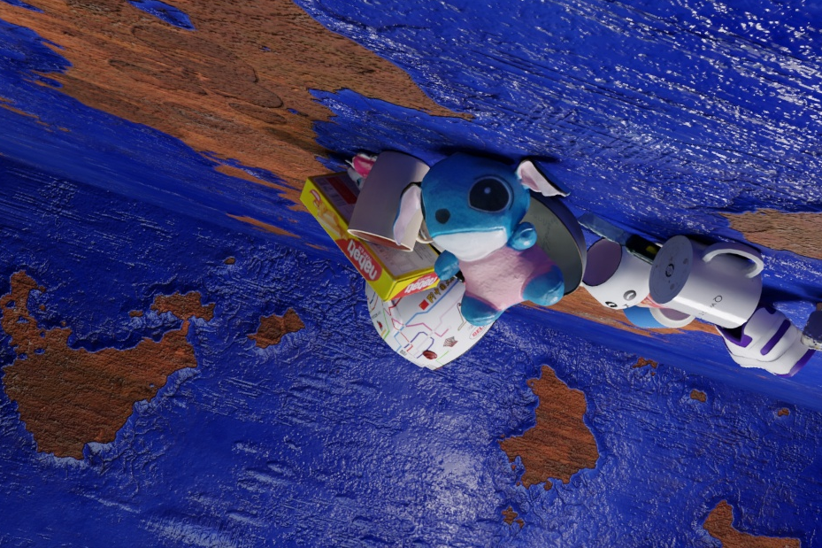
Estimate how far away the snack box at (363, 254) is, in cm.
104.9
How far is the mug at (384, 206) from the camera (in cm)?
96.8
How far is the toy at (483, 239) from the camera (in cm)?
86.6
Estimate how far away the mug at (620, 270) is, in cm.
103.8
